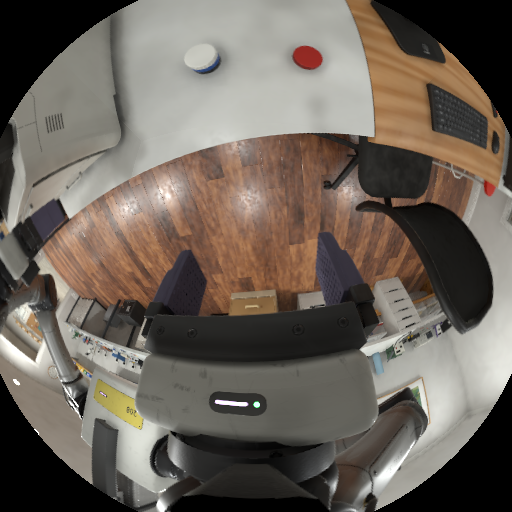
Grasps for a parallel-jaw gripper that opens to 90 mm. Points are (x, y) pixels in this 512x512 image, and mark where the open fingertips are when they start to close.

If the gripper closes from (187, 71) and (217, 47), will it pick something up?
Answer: Yes

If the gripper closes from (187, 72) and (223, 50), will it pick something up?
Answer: Yes

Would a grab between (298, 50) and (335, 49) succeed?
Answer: No

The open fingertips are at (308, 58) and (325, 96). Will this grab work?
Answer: No

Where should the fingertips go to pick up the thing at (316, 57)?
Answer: [[288, 49], [324, 69]]

